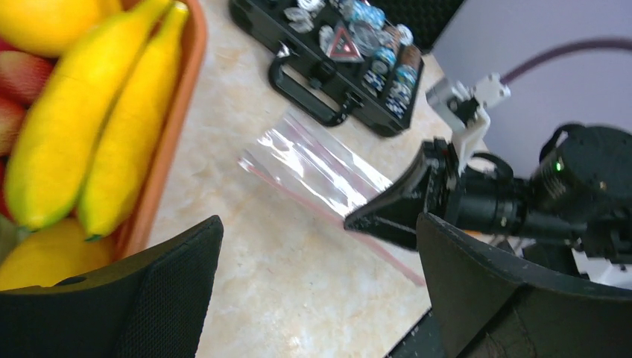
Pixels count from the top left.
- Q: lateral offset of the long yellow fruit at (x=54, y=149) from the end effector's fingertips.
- Left by 14.6 centimetres.
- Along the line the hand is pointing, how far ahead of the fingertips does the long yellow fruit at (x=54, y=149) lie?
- 4.2 centimetres.
